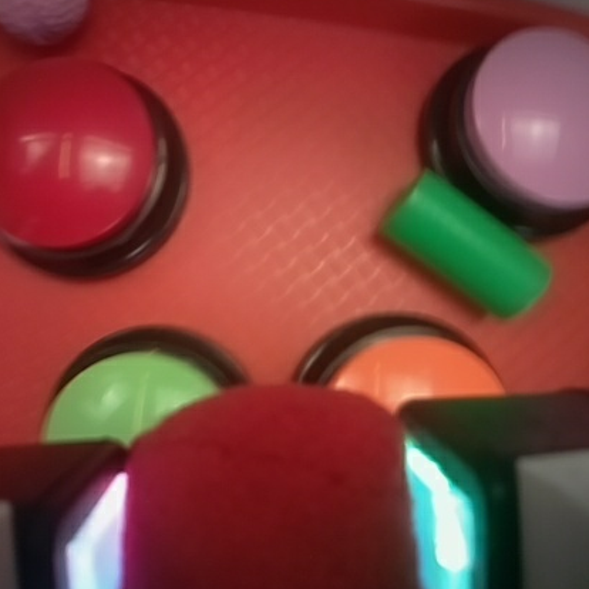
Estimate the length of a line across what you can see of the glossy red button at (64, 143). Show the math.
True size ≈ 6.6 cm
Endpoints: (64, 59), (64, 249)
Size in the image = 249 - 59 = 190 px
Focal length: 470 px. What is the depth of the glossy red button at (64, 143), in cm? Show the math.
Distance = focal length · true size / size in the image = 470 · 6.6 / 190 = 16.3 cm
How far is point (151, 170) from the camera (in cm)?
15.8
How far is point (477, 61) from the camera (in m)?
0.171
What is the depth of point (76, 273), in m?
0.178
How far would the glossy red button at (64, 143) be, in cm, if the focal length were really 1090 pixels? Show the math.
Distance = focal length · true size / size in the image = 1090 · 6.6 / 190 = 37.9 cm
